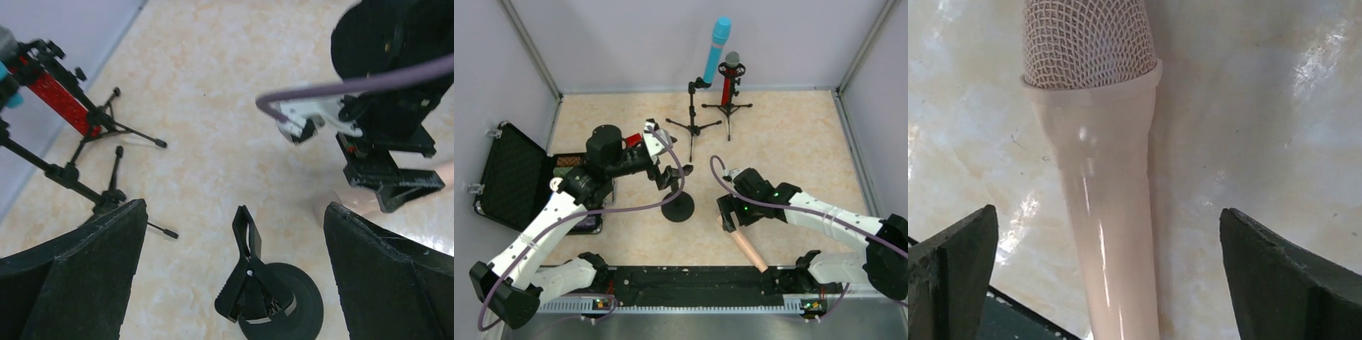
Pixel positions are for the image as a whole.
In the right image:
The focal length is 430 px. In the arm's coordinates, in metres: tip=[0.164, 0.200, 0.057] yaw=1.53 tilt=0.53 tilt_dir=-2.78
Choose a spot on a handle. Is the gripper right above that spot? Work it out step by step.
Handle: pixel (1107, 252)
Where the gripper would land: (1116, 198)
Error right in the picture ~ -0.005 m
Error up in the picture ~ -0.026 m
Picture right, in the arm's axes = (cos(yaw), sin(yaw)) = (cos(1.53), sin(1.53)) = (0.041, 0.999)
Picture up, in the arm's axes = (-sin(yaw), cos(yaw)) = (-0.999, 0.041)
Move = error right * picture right + error up * picture up = -0.005 * (0.041, 0.999) + (-0.026) * (-0.999, 0.041) = (0.026, -0.006) m
Target = tip + move = (0.164, 0.200) + (0.026, -0.006) = (0.190, 0.194) m
Distance to move = sqrt(0.026**2 + (-0.006)**2) = 0.027 m
Lined up (within 0.02 m)? 0.027 >= 0.02, so no
